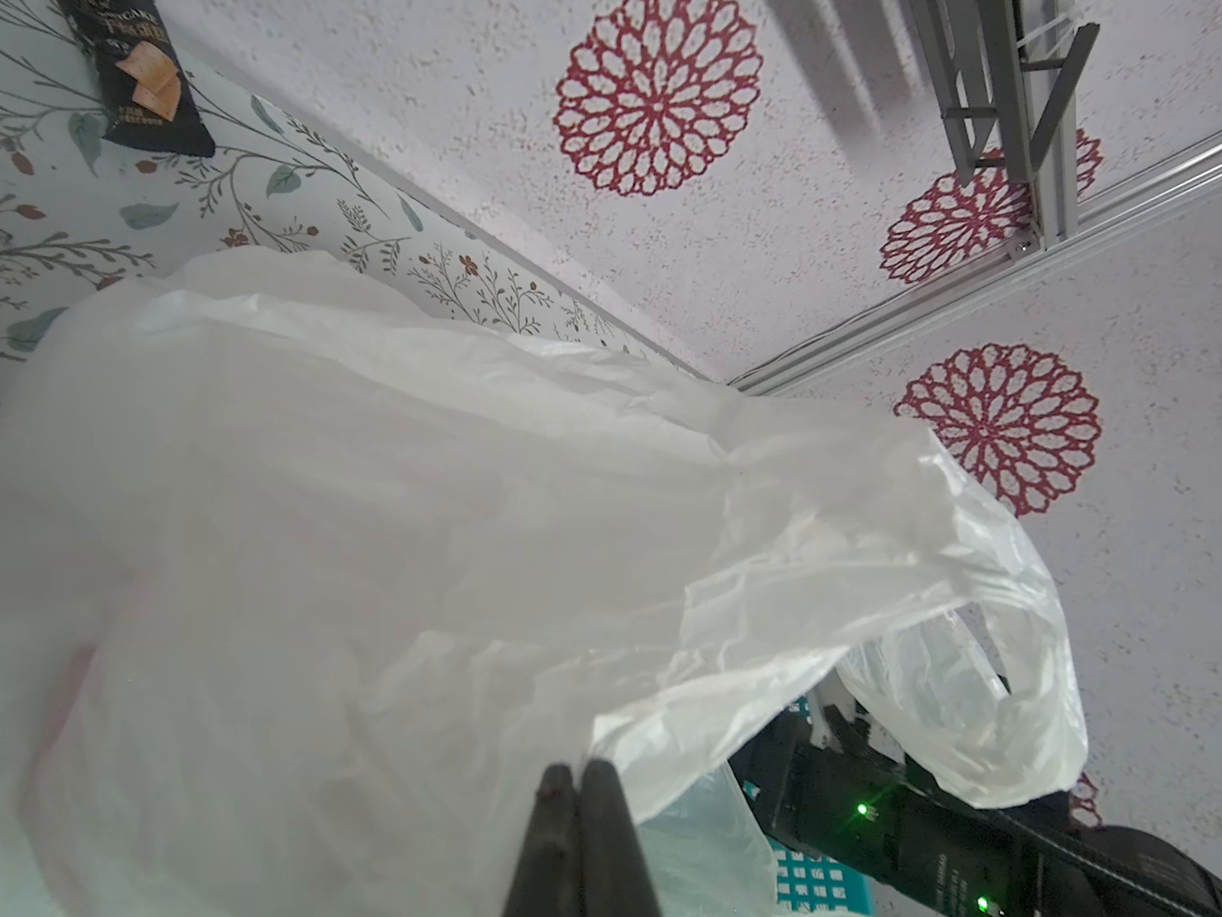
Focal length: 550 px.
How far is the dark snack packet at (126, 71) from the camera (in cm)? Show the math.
Actual size ≈ 3.8 cm
Edge pixels: (99, 83), (173, 52)
Apparent size = sqrt((173 - 99)^2 + (83 - 52)^2) = 80 px
Depth = focal length * actual size / apparent size = 550 * 3.8 / 80 = 26.1 cm
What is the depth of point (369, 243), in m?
0.38
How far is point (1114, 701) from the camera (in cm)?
57.3
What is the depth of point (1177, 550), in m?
0.56
